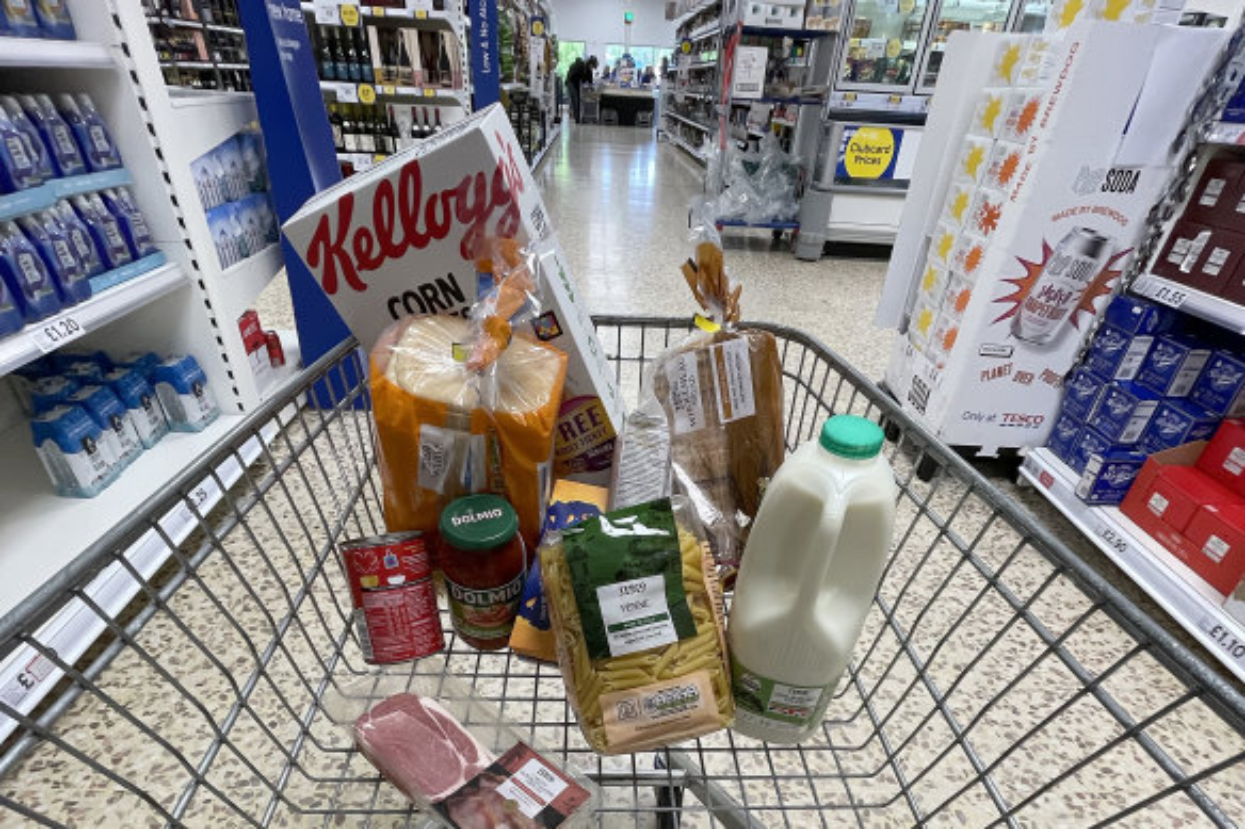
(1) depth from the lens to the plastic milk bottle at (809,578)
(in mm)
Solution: 563 millimeters.
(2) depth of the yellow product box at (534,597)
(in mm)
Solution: 646 millimeters.
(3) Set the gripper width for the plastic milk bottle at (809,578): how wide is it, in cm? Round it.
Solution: 10 centimeters.
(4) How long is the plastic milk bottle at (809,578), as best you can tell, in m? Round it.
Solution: 0.25 meters.
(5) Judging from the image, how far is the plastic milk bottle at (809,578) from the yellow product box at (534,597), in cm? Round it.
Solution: 23 centimeters.
